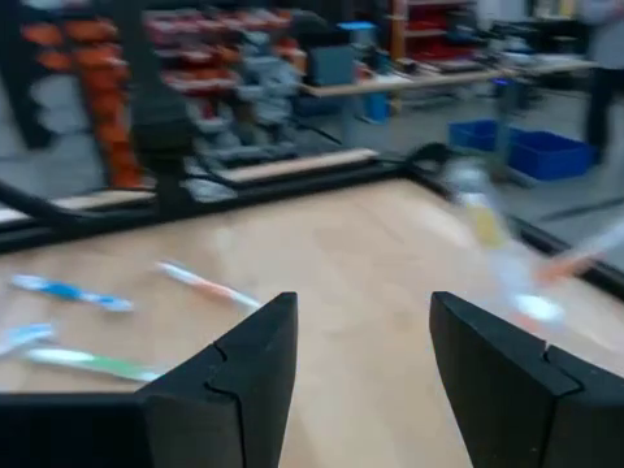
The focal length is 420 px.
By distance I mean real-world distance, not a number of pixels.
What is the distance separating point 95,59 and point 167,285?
2.174m

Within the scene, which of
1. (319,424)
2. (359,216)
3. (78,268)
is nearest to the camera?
(319,424)

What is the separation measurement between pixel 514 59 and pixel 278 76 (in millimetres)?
1629

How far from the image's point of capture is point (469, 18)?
3888mm

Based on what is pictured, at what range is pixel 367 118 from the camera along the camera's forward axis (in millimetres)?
4081

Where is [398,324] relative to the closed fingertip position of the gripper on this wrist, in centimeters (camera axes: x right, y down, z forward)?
(6.2, 6.0, 25.4)

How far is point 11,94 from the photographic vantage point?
353.4cm

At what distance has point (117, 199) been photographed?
2.001 feet

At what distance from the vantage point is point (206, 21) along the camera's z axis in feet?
6.437

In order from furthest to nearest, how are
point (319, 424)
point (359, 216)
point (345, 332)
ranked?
1. point (359, 216)
2. point (345, 332)
3. point (319, 424)

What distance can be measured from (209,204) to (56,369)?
0.305m

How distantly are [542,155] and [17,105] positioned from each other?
4.122 m

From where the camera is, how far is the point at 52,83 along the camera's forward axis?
2.276 meters

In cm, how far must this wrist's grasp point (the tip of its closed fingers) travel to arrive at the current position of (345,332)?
25.9

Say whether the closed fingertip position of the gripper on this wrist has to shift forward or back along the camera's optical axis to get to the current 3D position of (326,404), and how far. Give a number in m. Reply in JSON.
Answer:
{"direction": "forward", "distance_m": 0.184}

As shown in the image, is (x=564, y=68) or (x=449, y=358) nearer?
(x=449, y=358)

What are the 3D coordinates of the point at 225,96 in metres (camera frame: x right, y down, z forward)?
(-0.433, -0.690, 2.125)

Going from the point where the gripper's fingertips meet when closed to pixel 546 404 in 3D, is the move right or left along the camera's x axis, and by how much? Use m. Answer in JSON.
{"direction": "right", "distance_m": 0.020}

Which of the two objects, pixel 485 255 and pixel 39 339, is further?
pixel 485 255

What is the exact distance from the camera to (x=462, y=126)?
123.33 inches

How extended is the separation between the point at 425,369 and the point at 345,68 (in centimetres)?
210.9

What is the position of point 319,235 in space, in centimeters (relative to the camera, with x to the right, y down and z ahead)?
(0.9, 0.3, 52.6)

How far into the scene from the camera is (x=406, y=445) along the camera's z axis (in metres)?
0.260

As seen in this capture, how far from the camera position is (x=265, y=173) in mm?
712

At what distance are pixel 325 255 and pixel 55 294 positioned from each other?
29.1 cm

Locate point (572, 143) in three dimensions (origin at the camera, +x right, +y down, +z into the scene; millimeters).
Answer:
(1803, -624, 2832)

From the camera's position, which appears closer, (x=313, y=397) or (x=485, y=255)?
(x=313, y=397)
